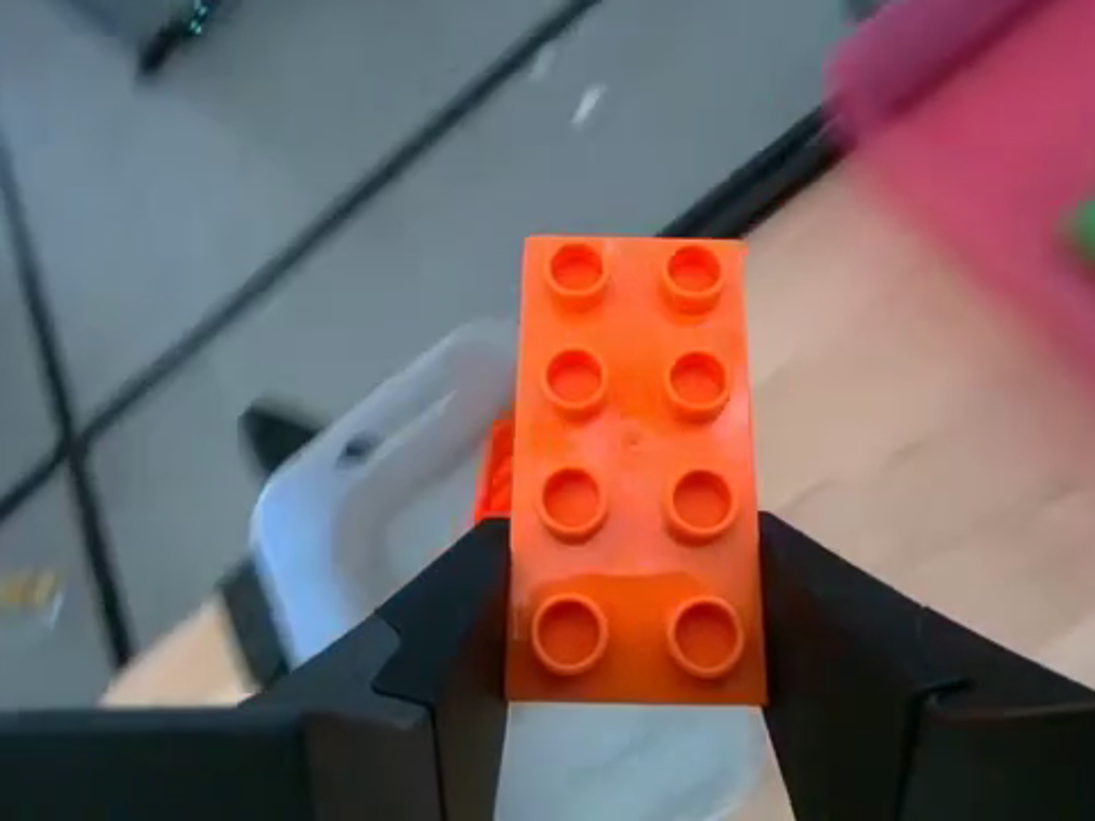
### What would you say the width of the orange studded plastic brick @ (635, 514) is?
Approximately 0.032 m

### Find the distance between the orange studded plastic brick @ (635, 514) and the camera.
Approximately 0.097 m

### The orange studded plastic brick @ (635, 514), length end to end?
Approximately 0.065 m

